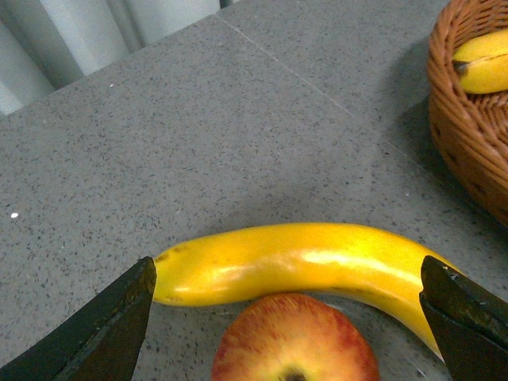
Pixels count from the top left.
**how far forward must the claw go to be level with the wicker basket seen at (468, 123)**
About 7.8 cm

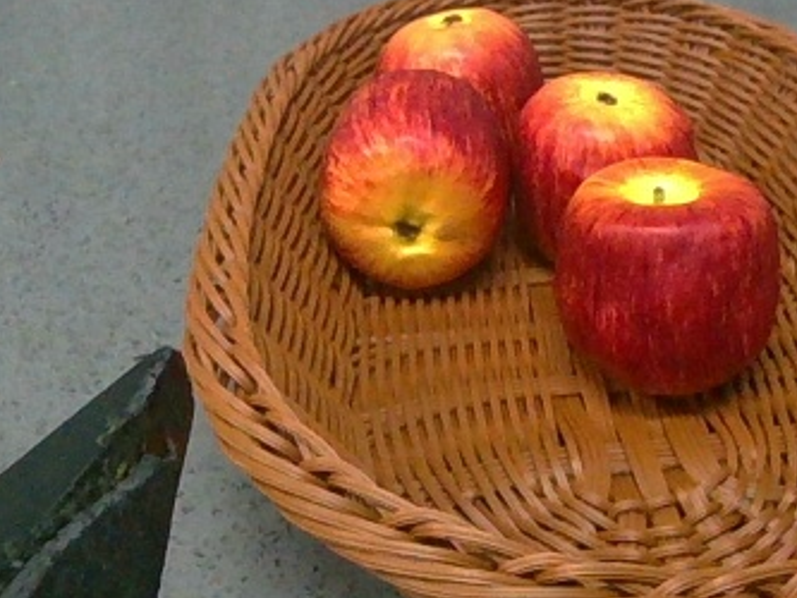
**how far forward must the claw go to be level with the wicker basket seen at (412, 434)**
About 12.2 cm

